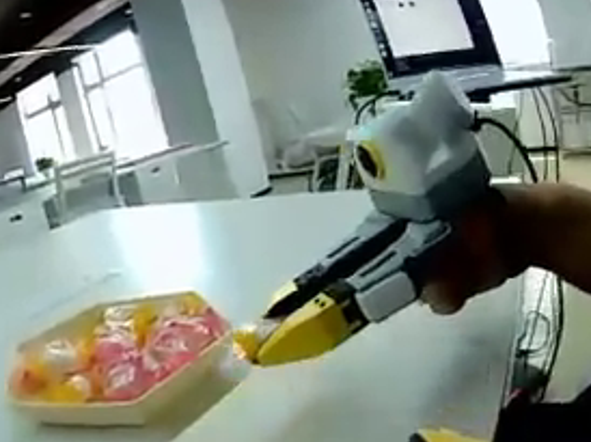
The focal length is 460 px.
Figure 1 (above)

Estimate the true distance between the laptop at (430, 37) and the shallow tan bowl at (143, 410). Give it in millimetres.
My estimate is 979 mm.

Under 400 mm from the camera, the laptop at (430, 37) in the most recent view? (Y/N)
N

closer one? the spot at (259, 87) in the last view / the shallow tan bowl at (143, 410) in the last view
That's the shallow tan bowl at (143, 410) in the last view.

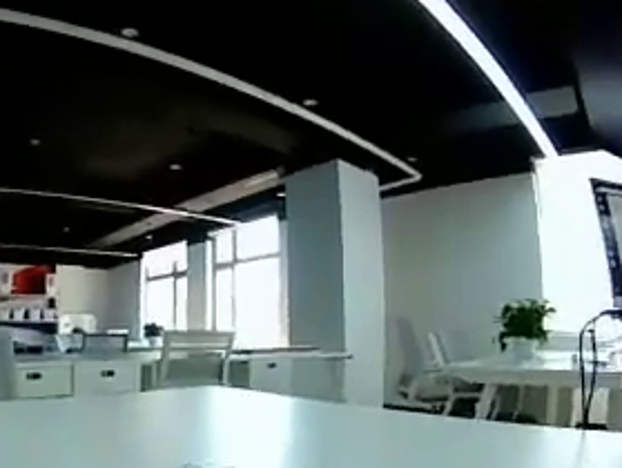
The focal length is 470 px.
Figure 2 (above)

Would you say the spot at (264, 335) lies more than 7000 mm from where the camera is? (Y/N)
N

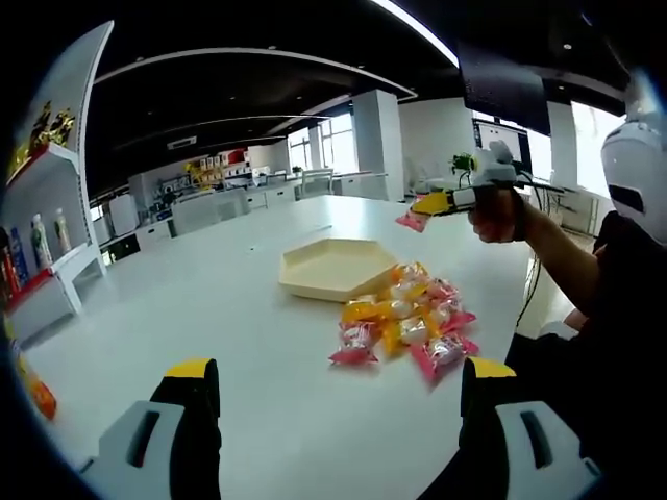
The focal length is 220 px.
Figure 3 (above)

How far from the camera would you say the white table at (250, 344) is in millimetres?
Its depth is about 247 mm.

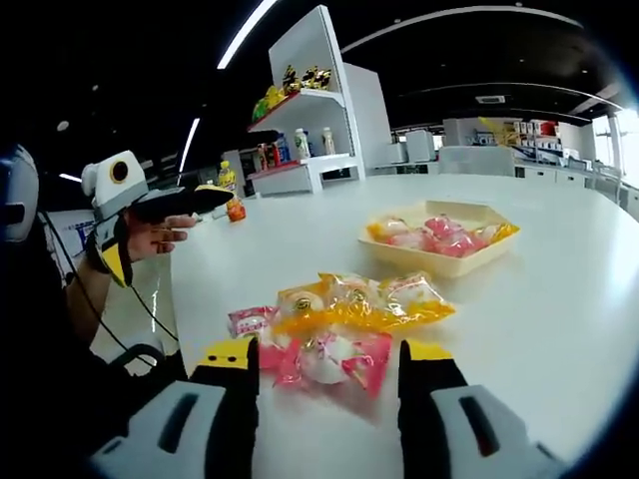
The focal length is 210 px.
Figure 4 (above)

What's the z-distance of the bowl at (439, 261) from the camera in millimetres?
Depth: 162 mm.

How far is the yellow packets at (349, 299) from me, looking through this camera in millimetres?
153 mm, roughly.

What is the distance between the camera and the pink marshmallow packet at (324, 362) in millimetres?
Roughly 102 mm from the viewpoint.

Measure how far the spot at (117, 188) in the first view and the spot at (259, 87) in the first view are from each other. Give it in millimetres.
I'd say 2788 mm.

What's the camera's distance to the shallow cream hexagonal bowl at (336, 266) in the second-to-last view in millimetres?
About 426 mm from the camera.

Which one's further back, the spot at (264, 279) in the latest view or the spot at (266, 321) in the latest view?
The more distant is the spot at (264, 279) in the latest view.

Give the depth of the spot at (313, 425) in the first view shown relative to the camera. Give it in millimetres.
277 mm from the camera.

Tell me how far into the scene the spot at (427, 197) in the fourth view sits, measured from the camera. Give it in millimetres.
That's 516 mm.

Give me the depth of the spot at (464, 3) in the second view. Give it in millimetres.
It's 2468 mm away.

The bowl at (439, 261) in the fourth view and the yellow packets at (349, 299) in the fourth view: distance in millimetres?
Around 84 mm, point to point.

